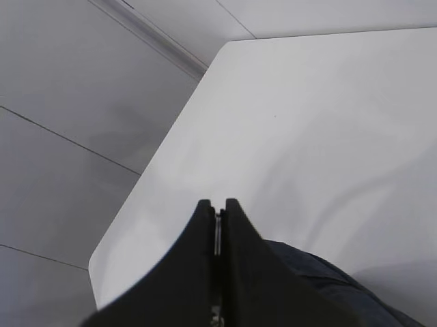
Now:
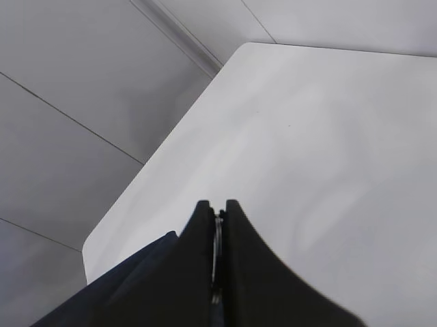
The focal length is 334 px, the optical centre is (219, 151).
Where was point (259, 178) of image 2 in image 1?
[251, 173]
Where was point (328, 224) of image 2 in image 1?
[321, 210]
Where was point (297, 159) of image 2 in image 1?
[286, 150]
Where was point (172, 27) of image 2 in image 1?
[154, 36]
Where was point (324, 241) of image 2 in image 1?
[320, 227]
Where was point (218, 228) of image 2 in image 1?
on the gripper
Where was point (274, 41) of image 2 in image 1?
[254, 37]
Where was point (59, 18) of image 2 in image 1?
[41, 39]
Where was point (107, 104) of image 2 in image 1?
[98, 119]
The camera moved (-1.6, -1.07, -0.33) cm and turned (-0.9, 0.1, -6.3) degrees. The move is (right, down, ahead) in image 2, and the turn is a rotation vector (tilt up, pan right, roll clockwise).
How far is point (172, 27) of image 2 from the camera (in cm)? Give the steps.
Match in image 1: (154, 36)
Lens distortion: small
Corrected for the turn = (154, 36) rotated by (0.9, -0.1, 6.3) degrees = (166, 24)
Shift in x = 166 - 172 = -6 px, too small to triangulate
Estimated depth: about 108.1 cm
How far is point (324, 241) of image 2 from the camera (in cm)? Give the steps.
Match in image 1: (320, 227)
Lens distortion: small
Corrected for the turn = (320, 227) rotated by (0.9, -0.1, 6.3) degrees = (310, 232)
Shift in x = 310 - 324 = -14 px
Pixels from centre = 310 - 219 = 91 px
Depth = (focal length * move right - pixels from centre * move ahead) / shift = (334 * (-1.6) - 91 * (-0.33)) / (-14) = (-534.4 - (-30.03)) / (-14) = -504.37 / (-14) = 36.0 cm
